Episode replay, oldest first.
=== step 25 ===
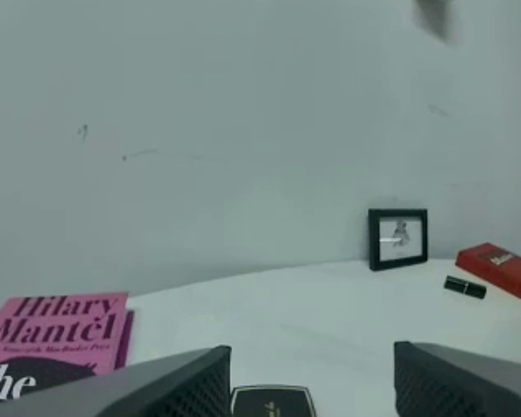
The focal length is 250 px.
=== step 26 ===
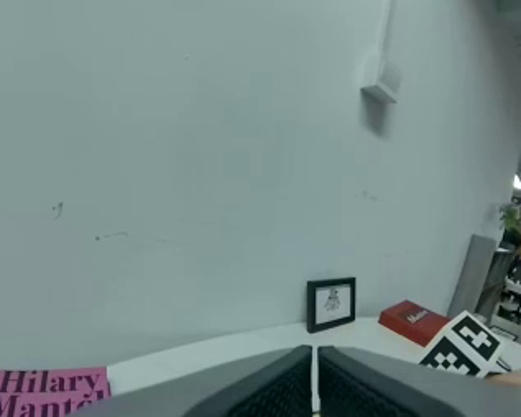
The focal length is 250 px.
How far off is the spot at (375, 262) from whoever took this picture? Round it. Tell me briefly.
It's roughly 62 cm from the lens.
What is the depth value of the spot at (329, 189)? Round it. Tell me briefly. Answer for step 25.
Roughly 39 cm.
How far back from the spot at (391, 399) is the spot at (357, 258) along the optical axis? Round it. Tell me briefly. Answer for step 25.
Approximately 28 cm.
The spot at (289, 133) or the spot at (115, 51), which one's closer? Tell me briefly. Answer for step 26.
Should be the spot at (115, 51).
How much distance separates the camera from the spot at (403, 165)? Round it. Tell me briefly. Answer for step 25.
I'd estimate 41 cm.
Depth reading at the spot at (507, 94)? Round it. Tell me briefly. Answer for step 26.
101 cm, roughly.
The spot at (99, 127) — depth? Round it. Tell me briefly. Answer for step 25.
The depth is 30 cm.
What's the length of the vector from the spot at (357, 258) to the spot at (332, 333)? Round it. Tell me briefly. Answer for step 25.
approx 22 cm
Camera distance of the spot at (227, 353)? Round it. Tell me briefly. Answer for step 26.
Its depth is about 39 cm.
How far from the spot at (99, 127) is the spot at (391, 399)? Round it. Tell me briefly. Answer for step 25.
approx 45 cm
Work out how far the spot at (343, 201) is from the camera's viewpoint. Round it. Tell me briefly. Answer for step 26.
I'd say 52 cm.
